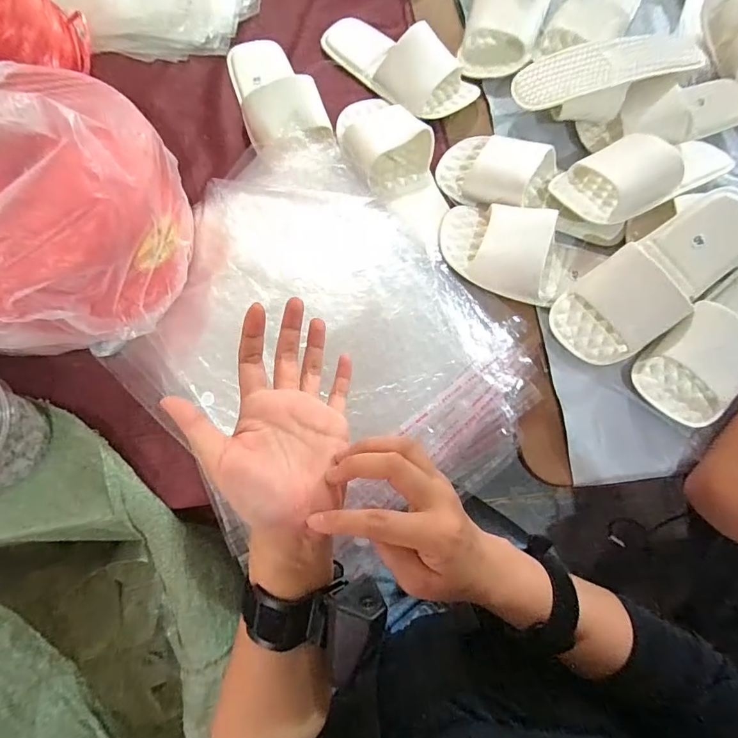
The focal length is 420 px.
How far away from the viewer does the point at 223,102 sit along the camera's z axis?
552mm

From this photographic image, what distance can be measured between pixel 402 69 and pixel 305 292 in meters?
0.322

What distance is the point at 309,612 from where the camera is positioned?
0.275m

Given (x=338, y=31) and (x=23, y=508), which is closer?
(x=23, y=508)

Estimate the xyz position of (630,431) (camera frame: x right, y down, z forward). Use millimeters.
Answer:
(283, 67, 455)

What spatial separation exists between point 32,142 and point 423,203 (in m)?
0.373

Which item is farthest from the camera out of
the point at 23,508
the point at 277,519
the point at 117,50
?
the point at 117,50

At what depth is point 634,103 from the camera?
1.640ft

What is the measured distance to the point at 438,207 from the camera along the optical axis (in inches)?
19.98

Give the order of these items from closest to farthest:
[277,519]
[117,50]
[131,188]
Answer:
[277,519], [131,188], [117,50]

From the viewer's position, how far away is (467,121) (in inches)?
22.08

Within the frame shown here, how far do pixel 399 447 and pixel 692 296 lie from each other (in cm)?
39.4

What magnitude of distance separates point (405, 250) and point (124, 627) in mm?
778

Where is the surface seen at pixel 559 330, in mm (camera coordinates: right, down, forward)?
(209, -43, 463)

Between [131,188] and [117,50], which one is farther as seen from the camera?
[117,50]

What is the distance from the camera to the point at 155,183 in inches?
15.52

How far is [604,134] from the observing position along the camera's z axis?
0.533 meters

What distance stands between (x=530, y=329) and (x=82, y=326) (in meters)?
0.451

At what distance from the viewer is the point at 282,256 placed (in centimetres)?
46.9

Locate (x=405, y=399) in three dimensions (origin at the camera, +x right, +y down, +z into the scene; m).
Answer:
(0.037, 0.031, 0.428)

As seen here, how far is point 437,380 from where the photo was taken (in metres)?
0.438

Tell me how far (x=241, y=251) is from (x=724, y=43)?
2.195ft
